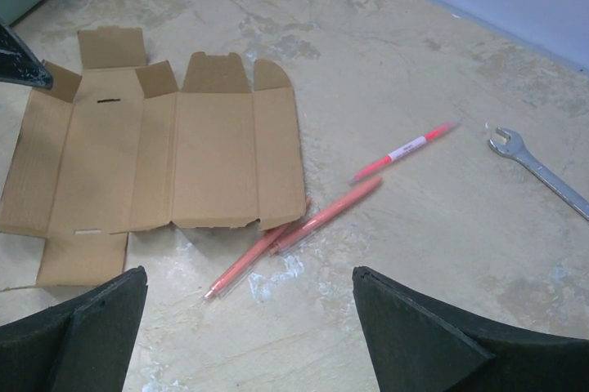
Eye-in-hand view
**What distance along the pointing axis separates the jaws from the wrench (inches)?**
8.7 in

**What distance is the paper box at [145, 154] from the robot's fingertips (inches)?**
12.0 in

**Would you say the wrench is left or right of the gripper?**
right

